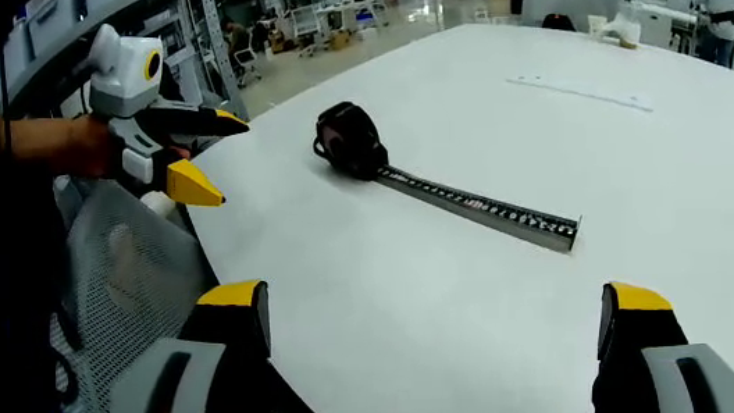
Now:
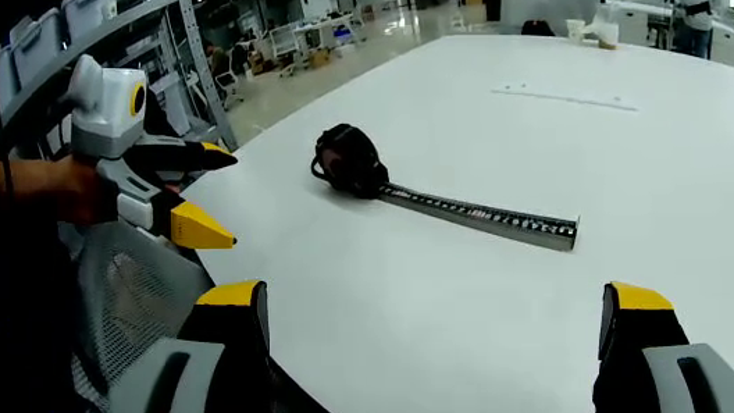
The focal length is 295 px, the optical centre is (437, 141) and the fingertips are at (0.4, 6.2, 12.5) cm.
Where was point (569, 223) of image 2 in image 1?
[569, 222]
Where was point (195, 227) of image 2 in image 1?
[188, 183]
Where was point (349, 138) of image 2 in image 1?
[350, 116]
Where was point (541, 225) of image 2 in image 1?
[539, 222]
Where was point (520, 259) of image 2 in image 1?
[518, 256]
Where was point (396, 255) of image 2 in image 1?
[387, 240]
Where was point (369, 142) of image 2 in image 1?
[369, 121]
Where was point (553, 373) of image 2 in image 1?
[552, 374]
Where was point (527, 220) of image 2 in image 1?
[525, 215]
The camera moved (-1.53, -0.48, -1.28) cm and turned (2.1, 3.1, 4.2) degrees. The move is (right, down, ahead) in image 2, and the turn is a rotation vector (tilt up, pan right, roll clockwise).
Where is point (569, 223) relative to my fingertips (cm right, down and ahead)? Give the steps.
In image 1: (569, 222)
Lens distortion: significant, but it mostly cancels in the depth
Without the rotation = (569, 222) rotated by (-2.1, -3.1, -4.2) degrees = (557, 223)
Parallax in x = 557 − 569 = -12 px
Pixels from centre = 557 − 437 = 120 px
Depth = (focal length × move right − pixels from centre × move ahead) / parallax = (295 × (-1.53) − 120 × (-1.28)) / (-12) = (-451.35 − (-153.6)) / (-12) = -297.75 / (-12) = 24.8 cm
Right of the camera ≈ 12.2 cm
Down from the camera ≈ 7.6 cm
Offset = (right, down, depth) − fingertips = (12.2, 7.6, 24.8) − (0.4, 6.2, 12.5) = (11.8, 1.4, 12.3) cm
Between the fingers? no
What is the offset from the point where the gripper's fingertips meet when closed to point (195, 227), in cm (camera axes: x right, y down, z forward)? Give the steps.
In image 1: (188, 183)
Lens distortion: too large to triangulate
Depth ≈ 13.3 cm
Right of the camera ≈ -15.3 cm
Down from the camera ≈ 5.4 cm
Offset = (right, down, depth) − fingertips = (-15.3, 5.4, 13.3) − (0.4, 6.2, 12.5) = (-15.7, -0.8, 0.8) cm
Between the fingers? no
